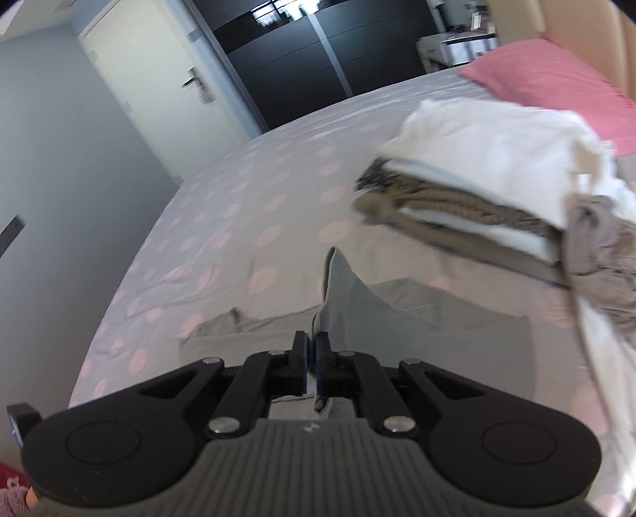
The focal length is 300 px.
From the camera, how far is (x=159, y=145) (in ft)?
7.596

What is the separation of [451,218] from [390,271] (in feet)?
0.452

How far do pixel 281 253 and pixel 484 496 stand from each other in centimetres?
62.5

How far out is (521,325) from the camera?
1.052ft

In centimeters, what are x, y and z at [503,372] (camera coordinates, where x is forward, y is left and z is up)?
(29.5, -23.1, -12.6)

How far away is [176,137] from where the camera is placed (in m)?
2.279

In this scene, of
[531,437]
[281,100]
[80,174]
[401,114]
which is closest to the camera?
[531,437]

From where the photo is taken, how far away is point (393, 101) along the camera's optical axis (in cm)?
106.1

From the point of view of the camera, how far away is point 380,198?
533 millimetres

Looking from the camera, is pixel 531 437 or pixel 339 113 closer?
pixel 531 437

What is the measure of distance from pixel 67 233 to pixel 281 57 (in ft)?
6.498

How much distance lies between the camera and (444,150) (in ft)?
1.221

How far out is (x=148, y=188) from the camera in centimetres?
220.7

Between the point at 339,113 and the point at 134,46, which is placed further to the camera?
the point at 134,46

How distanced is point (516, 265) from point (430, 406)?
402 mm

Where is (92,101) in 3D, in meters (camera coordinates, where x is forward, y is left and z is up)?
(1.626, 1.802, 1.358)

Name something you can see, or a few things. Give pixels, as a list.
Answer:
- crumpled grey-brown garment [600, 254]

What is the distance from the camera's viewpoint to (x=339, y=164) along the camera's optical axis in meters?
0.838
